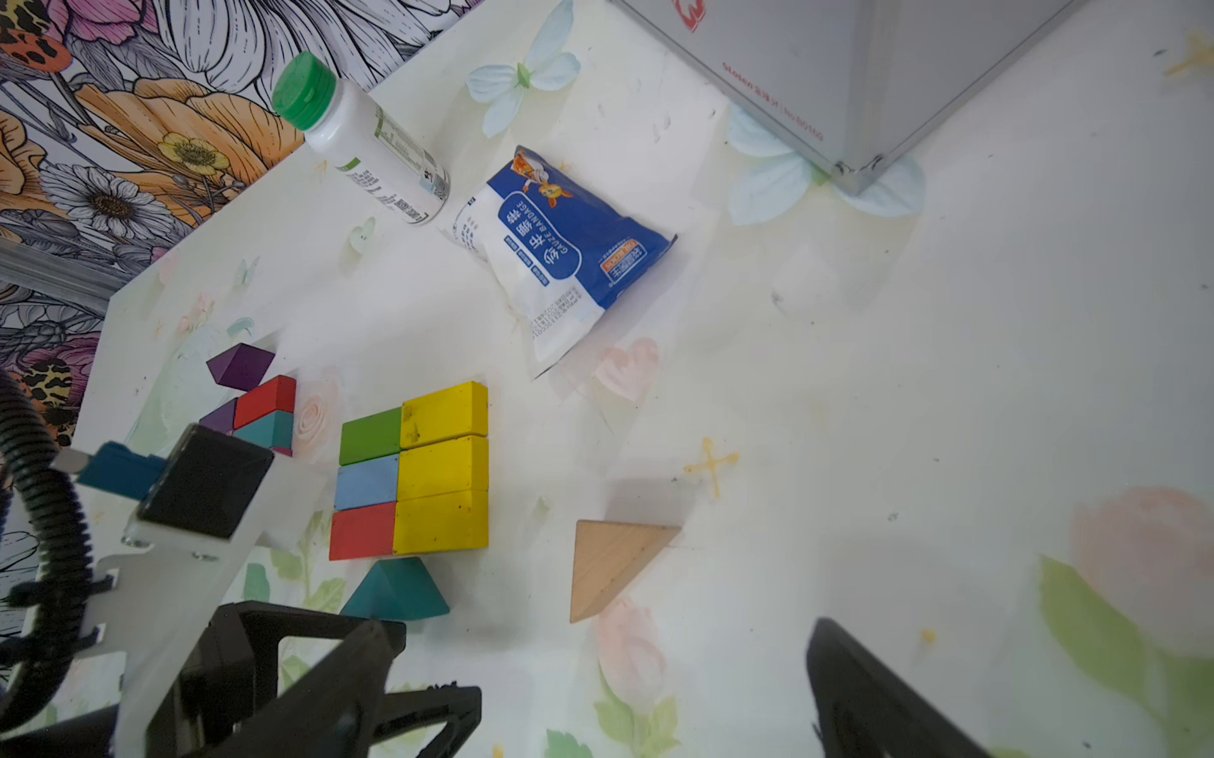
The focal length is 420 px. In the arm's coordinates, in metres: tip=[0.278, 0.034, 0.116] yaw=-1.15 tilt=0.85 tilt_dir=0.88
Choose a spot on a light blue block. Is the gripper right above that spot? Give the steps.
Light blue block: pixel (364, 480)
Going straight down, the gripper lands at: (709, 581)
Gap right in the picture: about -0.224 m
Gap up in the picture: about 0.049 m
Picture right, in the arm's axes = (cos(yaw), sin(yaw)) = (cos(-1.15), sin(-1.15)) = (0.408, -0.913)
Picture up, in the arm's axes = (-sin(yaw), cos(yaw)) = (0.913, 0.408)
Move = gap right * picture right + gap up * picture up = -0.224 * (0.408, -0.913) + 0.049 * (0.913, 0.408) = (-0.047, 0.225) m
New position = tip + move = (0.278, 0.034) + (-0.047, 0.225) = (0.231, 0.259) m
Distance to move = sqrt((-0.047)^2 + 0.225^2) = 0.230 m
Lined up (within 0.02 m)? 0.230 >= 0.02, so no
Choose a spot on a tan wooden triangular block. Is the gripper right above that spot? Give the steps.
Tan wooden triangular block: pixel (617, 548)
Going straight down, the gripper lands at: (709, 581)
Gap right in the picture: about -0.031 m
Gap up in the picture: about 0.013 m
Picture right, in the arm's axes = (cos(yaw), sin(yaw)) = (cos(-1.15), sin(-1.15)) = (0.408, -0.913)
Picture up, in the arm's axes = (-sin(yaw), cos(yaw)) = (0.913, 0.408)
Move = gap right * picture right + gap up * picture up = -0.031 * (0.408, -0.913) + 0.013 * (0.913, 0.408) = (-0.001, 0.034) m
New position = tip + move = (0.278, 0.034) + (-0.001, 0.034) = (0.277, 0.068) m
Distance to move = sqrt((-0.001)^2 + 0.034^2) = 0.034 m
Lined up (within 0.02 m)? 0.034 >= 0.02, so no
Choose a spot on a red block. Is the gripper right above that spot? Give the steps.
Red block: pixel (364, 527)
Going straight down, the gripper lands at: (709, 581)
Gap right in the picture: about -0.217 m
Gap up in the picture: about 0.019 m
Picture right, in the arm's axes = (cos(yaw), sin(yaw)) = (cos(-1.15), sin(-1.15)) = (0.408, -0.913)
Picture up, in the arm's axes = (-sin(yaw), cos(yaw)) = (0.913, 0.408)
Move = gap right * picture right + gap up * picture up = -0.217 * (0.408, -0.913) + 0.019 * (0.913, 0.408) = (-0.071, 0.206) m
New position = tip + move = (0.278, 0.034) + (-0.071, 0.206) = (0.207, 0.240) m
Distance to move = sqrt((-0.071)^2 + 0.206^2) = 0.218 m
Lined up (within 0.02 m)? 0.218 >= 0.02, so no
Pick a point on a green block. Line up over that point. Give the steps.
Green block: pixel (373, 433)
Going straight down, the gripper lands at: (709, 581)
Gap right in the picture: about -0.221 m
Gap up in the picture: about 0.078 m
Picture right, in the arm's axes = (cos(yaw), sin(yaw)) = (cos(-1.15), sin(-1.15)) = (0.408, -0.913)
Picture up, in the arm's axes = (-sin(yaw), cos(yaw)) = (0.913, 0.408)
Move = gap right * picture right + gap up * picture up = -0.221 * (0.408, -0.913) + 0.078 * (0.913, 0.408) = (-0.019, 0.234) m
New position = tip + move = (0.278, 0.034) + (-0.019, 0.234) = (0.259, 0.268) m
Distance to move = sqrt((-0.019)^2 + 0.234^2) = 0.235 m
Lined up before moving (within 0.02 m)? 0.235 >= 0.02, so no
